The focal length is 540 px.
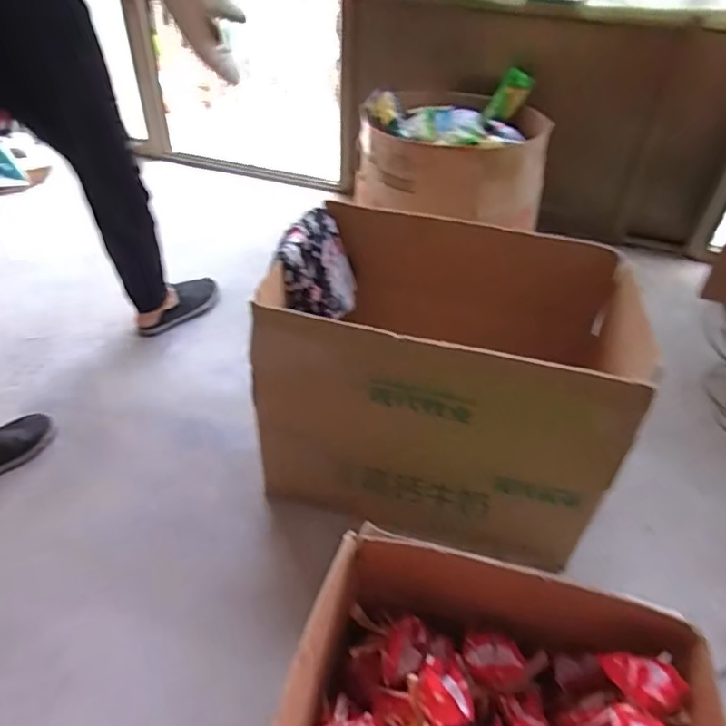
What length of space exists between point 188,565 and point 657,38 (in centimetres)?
167.7

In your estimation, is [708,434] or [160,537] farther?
[708,434]

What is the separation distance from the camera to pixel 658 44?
1.42m

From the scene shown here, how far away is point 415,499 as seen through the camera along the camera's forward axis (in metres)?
0.87

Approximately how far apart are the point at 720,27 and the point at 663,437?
104.3 centimetres

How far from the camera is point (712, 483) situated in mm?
1053

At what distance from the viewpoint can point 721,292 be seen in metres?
1.28

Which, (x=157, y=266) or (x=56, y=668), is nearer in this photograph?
(x=56, y=668)

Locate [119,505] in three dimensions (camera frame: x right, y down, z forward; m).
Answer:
(-0.453, 0.266, 1.004)

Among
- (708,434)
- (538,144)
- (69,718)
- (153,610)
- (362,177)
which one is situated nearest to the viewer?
(69,718)

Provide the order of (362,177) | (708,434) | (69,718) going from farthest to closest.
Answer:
(362,177)
(708,434)
(69,718)

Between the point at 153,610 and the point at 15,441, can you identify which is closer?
the point at 153,610

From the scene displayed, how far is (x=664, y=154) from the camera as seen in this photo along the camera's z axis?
5.110 ft

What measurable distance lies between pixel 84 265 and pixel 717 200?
72.21 inches

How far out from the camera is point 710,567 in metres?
0.94

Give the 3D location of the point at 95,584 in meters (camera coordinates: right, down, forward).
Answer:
(-0.442, 0.367, 0.892)

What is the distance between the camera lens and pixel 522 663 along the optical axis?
609mm

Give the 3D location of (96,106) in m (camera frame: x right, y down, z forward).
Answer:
(-0.459, -0.442, 0.930)

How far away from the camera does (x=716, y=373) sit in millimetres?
1263

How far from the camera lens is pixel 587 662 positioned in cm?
61.9

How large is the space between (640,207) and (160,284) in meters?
1.42

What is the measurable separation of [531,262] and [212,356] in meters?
0.75

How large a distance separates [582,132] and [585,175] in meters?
0.13
